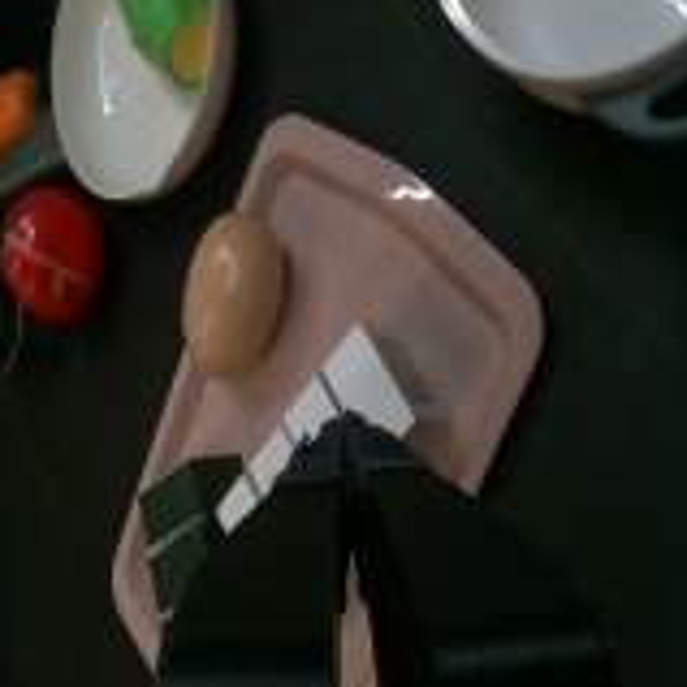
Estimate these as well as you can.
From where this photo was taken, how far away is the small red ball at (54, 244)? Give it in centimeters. 35.8
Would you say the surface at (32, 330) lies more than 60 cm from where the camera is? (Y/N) N.
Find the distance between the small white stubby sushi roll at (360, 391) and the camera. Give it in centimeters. 26.2
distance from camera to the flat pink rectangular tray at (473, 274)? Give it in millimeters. 268
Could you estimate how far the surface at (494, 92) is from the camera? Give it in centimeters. 28.1
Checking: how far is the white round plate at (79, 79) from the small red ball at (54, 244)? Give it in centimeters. 7.4
